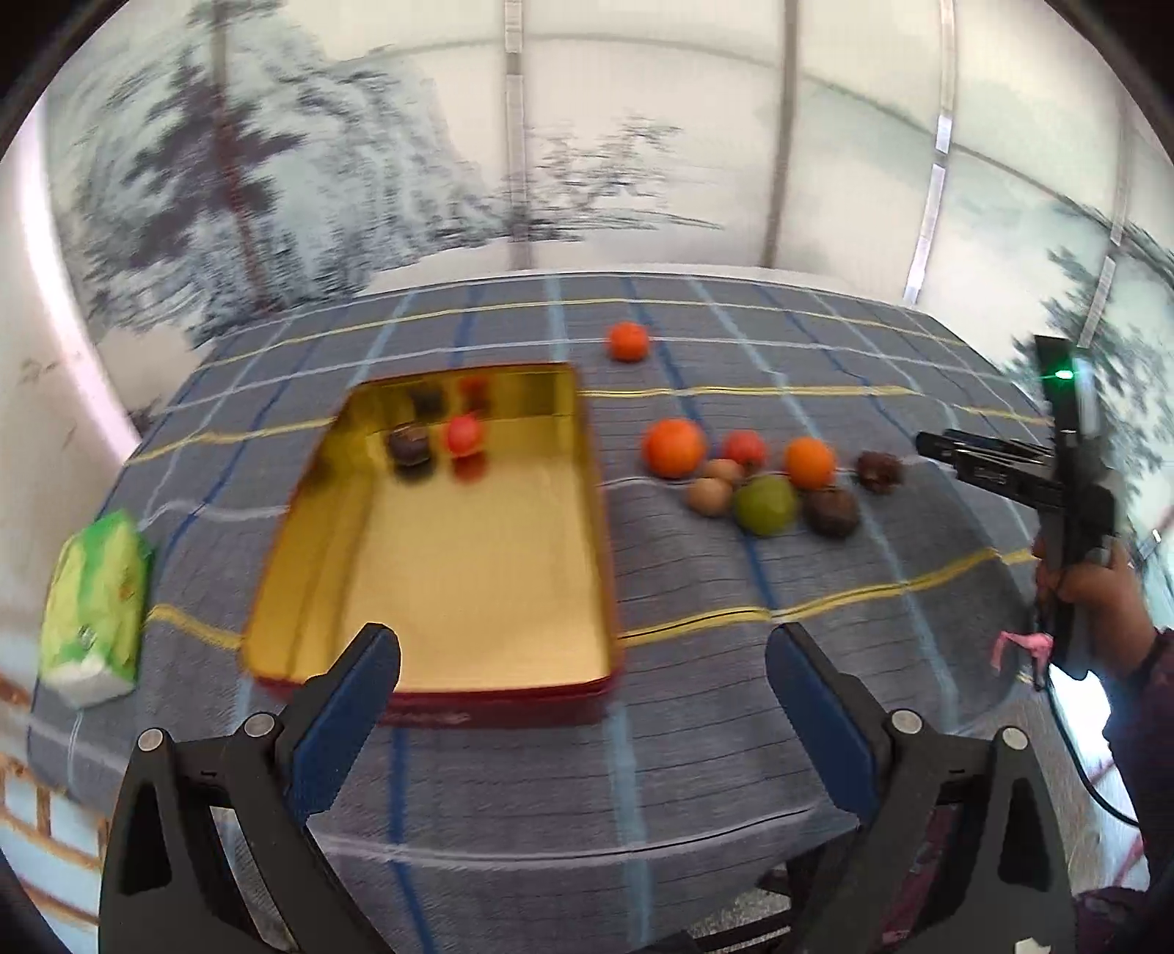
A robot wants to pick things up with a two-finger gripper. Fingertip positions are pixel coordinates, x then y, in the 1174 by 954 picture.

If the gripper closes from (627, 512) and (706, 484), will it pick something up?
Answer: No

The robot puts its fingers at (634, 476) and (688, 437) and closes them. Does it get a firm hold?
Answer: Yes

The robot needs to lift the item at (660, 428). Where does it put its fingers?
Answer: [[635, 475], [708, 452]]

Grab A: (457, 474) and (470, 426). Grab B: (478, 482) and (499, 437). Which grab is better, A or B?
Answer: A

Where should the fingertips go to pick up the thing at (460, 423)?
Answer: [[434, 456], [498, 441]]

